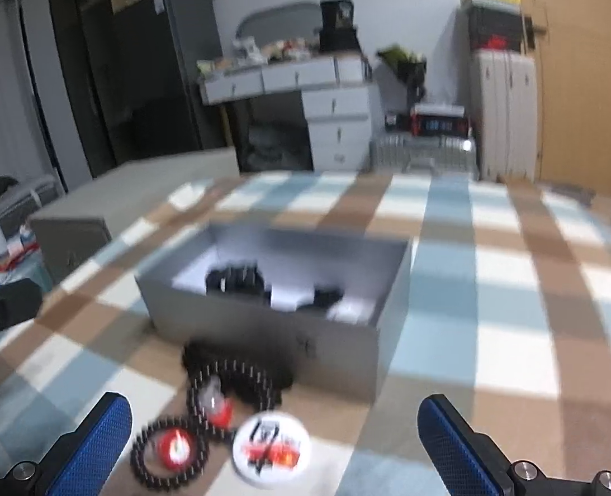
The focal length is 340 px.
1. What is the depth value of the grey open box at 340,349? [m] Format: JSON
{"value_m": 0.177}
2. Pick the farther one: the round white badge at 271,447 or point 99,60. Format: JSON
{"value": "point 99,60"}
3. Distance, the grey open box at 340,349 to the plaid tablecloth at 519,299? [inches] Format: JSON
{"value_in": 7.3}
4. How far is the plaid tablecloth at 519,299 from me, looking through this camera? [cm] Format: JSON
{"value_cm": 25.6}
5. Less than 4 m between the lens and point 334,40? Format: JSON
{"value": true}
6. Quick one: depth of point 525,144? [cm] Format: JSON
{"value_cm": 131.6}
